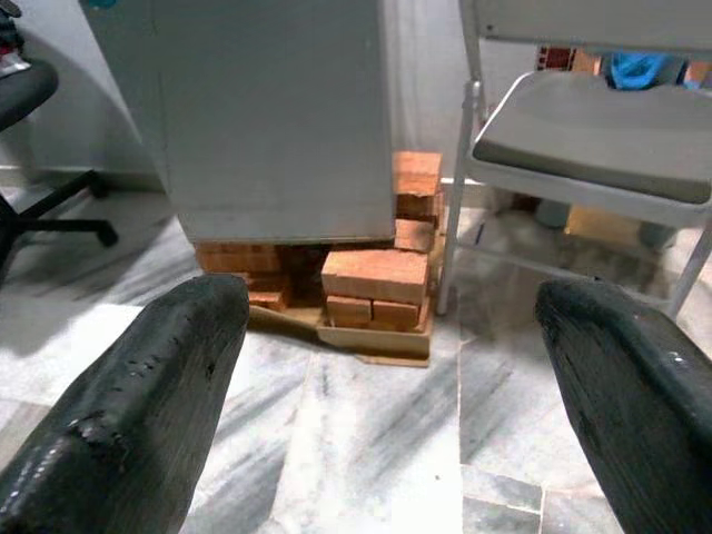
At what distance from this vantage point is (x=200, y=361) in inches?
2.96

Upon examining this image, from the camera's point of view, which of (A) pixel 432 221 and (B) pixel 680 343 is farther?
(A) pixel 432 221

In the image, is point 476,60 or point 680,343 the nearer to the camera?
point 680,343

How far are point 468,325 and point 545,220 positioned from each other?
1.345ft

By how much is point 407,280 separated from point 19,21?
4.047 feet

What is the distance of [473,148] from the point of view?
786 mm

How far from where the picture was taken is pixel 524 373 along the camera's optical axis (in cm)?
88.6

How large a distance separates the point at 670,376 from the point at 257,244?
0.901 m

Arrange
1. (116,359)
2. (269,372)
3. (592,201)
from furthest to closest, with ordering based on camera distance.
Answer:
(269,372), (592,201), (116,359)

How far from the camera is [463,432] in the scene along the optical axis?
0.816 metres

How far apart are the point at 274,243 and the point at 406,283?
0.929ft

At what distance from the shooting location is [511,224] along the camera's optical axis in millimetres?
1203

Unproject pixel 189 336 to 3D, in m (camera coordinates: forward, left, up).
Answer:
(0.071, 0.026, -0.012)

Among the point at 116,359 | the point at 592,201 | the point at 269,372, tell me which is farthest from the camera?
the point at 269,372

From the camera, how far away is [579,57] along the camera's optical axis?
0.924 meters

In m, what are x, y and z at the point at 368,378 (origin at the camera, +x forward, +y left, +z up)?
(0.912, -0.031, -0.237)

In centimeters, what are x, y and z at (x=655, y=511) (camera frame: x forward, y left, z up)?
(6.5, -4.4, -3.6)

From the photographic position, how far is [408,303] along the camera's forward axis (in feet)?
2.877

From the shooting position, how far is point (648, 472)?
6.6 cm

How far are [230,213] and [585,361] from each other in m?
0.849

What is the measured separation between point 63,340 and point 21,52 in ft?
2.395

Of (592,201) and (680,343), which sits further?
(592,201)

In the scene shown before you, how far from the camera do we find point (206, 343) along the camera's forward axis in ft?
0.254
